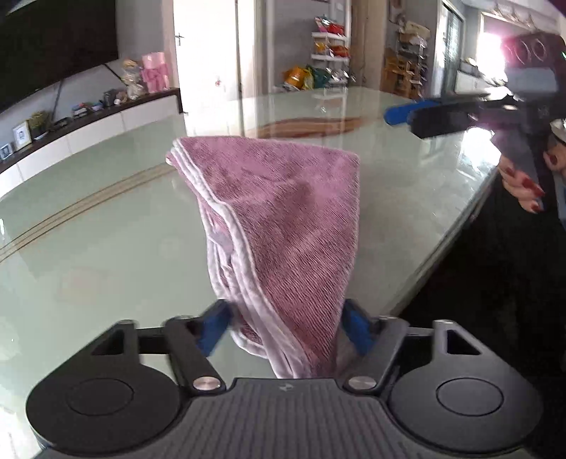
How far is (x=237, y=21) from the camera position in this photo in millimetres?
1771

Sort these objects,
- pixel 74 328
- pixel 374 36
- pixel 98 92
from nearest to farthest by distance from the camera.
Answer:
1. pixel 74 328
2. pixel 98 92
3. pixel 374 36

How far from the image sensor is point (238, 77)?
7.060 feet

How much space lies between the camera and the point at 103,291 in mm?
153

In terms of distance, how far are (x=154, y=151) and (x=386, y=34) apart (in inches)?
154.25

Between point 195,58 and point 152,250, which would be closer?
point 152,250

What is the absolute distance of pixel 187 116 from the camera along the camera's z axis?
53.4cm

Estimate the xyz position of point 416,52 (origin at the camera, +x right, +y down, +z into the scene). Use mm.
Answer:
(1858, -2721, 2728)

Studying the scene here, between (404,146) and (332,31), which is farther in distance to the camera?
(332,31)

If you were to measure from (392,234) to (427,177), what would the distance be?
0.14 meters

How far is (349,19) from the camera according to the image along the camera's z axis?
2.19 m

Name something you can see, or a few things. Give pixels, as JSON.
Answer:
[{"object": "pale green glass-topped table", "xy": [106, 247]}]

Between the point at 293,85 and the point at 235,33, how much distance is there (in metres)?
0.78

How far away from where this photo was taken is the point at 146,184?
0.891 feet

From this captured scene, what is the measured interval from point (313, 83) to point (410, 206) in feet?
7.80

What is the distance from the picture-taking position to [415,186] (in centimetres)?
27.2

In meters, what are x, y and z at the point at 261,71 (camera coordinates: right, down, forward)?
(-0.217, -1.542, 2.021)

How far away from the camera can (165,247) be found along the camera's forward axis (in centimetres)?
19.1
